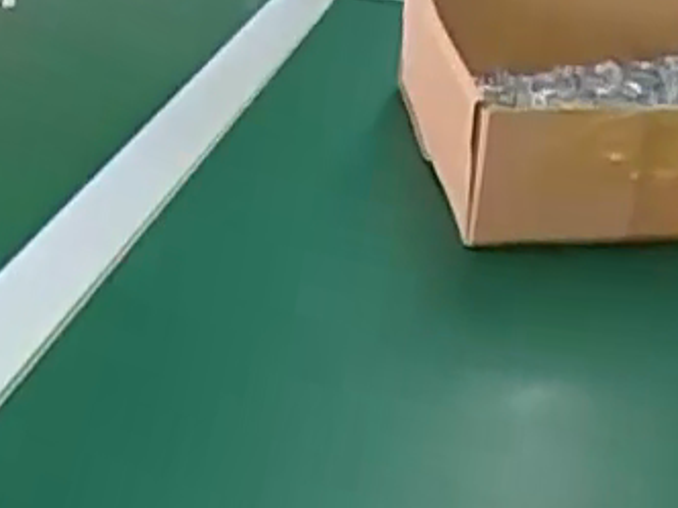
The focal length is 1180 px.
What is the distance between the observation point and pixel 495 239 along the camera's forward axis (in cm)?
51.4

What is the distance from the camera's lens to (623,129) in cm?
47.7

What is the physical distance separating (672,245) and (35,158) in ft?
6.288

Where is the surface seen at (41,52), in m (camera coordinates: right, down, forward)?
(-0.536, -0.364, 2.088)

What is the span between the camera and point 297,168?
62.8 centimetres

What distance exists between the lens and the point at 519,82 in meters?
0.640

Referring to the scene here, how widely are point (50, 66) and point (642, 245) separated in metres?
1.781

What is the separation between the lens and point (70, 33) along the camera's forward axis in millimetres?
2107

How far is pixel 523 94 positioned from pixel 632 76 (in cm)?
5.9

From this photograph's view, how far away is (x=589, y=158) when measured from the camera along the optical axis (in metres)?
0.485

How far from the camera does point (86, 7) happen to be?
209.3 cm

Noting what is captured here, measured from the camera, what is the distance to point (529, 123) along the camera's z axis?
47.4 cm

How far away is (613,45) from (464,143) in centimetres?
21.2

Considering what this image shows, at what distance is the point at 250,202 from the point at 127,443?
136mm

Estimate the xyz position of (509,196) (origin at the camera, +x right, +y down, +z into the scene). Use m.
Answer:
(0.071, -0.024, 0.499)

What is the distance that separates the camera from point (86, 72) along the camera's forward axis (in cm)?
222.2

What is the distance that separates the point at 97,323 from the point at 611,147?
0.791 feet

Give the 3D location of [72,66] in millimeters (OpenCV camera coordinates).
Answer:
(-498, -351, 2167)
